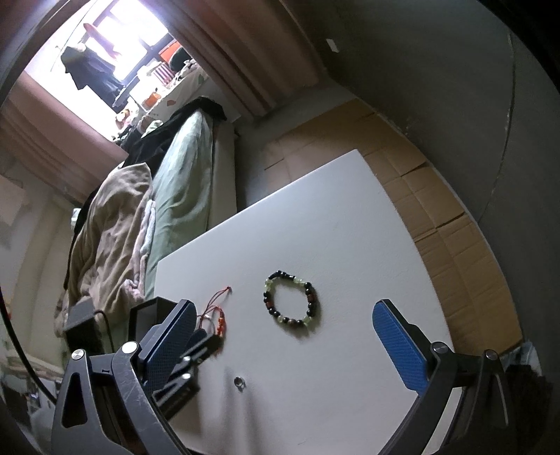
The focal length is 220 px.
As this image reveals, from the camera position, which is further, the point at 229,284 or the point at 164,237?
the point at 164,237

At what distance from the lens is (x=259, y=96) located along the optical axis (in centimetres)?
122.0

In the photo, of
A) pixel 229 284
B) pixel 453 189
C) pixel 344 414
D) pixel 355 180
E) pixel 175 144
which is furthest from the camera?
pixel 175 144

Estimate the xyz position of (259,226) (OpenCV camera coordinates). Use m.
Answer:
(-0.032, -0.020, 0.292)

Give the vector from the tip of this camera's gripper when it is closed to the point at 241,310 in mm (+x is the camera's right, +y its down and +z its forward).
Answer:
(-52, 48, 120)

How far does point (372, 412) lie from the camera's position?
128mm

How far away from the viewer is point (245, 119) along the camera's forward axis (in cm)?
143.5

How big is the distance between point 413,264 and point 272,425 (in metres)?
0.212

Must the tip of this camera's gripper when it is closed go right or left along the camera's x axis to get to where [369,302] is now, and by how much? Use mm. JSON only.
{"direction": "right", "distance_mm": 76}

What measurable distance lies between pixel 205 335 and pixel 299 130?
3.862ft

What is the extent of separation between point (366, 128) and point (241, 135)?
0.950 meters

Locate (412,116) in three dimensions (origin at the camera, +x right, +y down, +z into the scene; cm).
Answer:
(46.3, -44.6, 57.4)

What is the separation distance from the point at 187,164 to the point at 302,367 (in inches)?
29.22

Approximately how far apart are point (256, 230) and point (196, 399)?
256 mm

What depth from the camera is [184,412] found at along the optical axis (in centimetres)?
21.5

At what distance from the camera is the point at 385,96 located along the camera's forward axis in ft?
2.214

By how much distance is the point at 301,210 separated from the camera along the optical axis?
26.6cm

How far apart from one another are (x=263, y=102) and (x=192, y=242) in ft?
4.319

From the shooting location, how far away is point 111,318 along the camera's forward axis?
14.72 inches

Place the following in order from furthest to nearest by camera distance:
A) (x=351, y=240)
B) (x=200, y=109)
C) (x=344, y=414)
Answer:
(x=200, y=109), (x=351, y=240), (x=344, y=414)

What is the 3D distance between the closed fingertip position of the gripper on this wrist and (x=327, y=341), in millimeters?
88

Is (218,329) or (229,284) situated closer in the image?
(218,329)

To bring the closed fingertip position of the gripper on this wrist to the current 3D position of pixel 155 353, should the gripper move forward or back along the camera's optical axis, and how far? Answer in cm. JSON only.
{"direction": "back", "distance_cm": 6.4}

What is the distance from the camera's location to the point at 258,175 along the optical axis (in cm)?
111.0

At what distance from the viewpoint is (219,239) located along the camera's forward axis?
32.7 cm

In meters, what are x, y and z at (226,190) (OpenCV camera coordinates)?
(-0.242, -0.216, 0.882)
